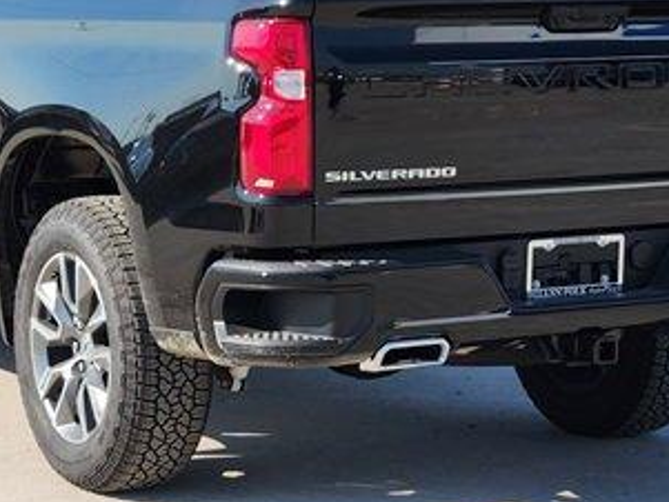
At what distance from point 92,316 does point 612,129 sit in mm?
1579

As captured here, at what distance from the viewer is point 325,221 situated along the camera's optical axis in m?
5.39

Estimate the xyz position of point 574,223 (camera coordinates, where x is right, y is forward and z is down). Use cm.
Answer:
(64, 577, -8)

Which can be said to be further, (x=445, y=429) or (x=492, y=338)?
(x=445, y=429)

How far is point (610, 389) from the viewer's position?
6963 millimetres

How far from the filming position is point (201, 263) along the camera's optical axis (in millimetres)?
5562

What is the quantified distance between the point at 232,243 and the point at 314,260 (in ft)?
0.72

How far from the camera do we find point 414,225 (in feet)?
18.1

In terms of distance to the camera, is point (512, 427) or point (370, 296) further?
point (512, 427)

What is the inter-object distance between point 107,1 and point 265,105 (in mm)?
854

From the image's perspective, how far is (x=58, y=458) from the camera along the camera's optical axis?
6.21 m

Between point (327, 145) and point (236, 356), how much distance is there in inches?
23.6

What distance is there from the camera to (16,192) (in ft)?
21.6

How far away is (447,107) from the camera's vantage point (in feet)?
18.1

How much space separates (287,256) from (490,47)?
0.76 meters

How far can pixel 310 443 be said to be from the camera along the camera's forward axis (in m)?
6.91

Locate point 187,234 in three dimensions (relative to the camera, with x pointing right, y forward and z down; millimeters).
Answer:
(-384, 5588, -43)

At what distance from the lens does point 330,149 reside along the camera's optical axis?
17.6ft

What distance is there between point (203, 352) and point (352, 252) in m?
0.49

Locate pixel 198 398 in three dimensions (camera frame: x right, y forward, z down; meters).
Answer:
(-0.38, 5.95, 0.41)
